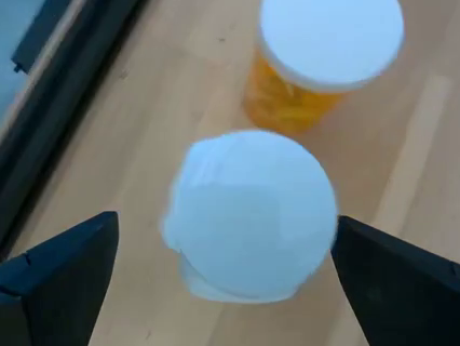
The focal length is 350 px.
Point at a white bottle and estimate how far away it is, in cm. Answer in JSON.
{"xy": [249, 215], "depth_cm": 8.3}
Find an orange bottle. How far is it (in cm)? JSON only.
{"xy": [320, 48], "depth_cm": 11.0}
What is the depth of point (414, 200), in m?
0.165
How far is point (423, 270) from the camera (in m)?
0.068
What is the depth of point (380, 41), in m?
0.110
